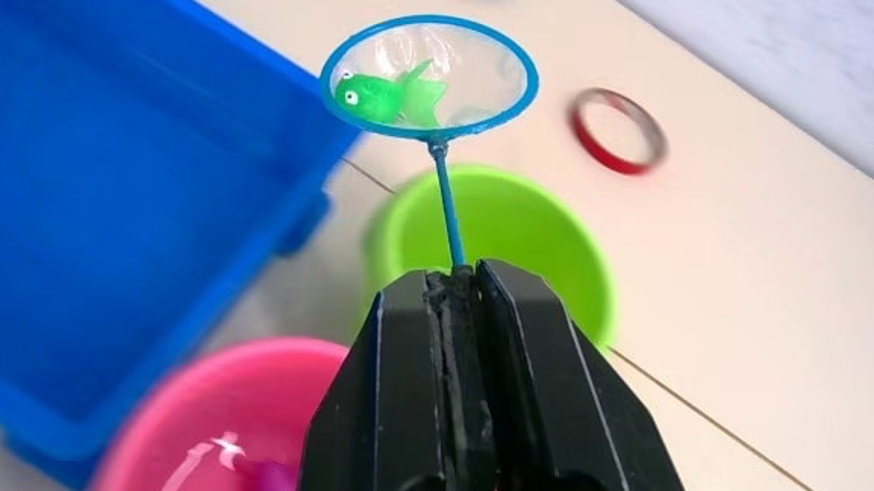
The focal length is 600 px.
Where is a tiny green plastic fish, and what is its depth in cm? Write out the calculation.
Pixel: (377, 99)
Edges: (335, 93), (443, 93)
Size in the image = 443 − 335 = 108 px
Actual size ≈ 3.6 cm
Depth = focal length × actual size ÷ size in the image = 600 × 3.6 ÷ 108 = 20.0 cm
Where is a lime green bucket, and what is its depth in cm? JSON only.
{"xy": [512, 223], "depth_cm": 30.0}
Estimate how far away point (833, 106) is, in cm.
57.0
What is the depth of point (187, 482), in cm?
22.8
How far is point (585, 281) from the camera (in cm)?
28.9
